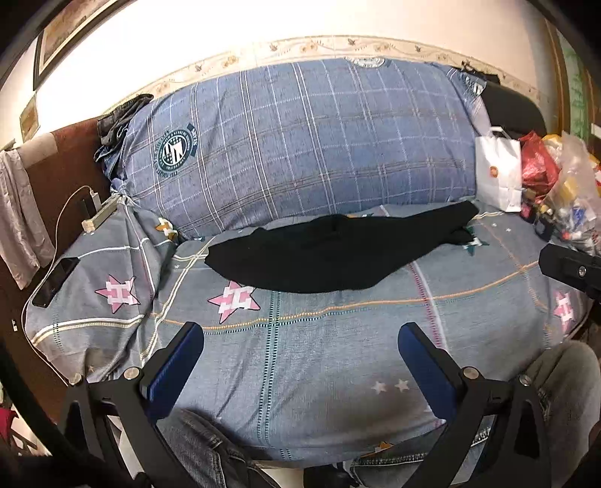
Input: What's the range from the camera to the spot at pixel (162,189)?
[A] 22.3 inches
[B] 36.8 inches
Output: A
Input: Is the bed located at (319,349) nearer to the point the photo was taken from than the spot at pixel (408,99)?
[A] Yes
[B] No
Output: A
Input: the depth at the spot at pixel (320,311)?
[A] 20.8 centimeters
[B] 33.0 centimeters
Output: B
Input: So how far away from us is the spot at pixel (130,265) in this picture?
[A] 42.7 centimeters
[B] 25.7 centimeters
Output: A
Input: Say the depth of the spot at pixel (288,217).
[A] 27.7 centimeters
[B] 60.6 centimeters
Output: B
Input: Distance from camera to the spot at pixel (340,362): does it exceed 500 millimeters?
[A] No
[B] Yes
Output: A
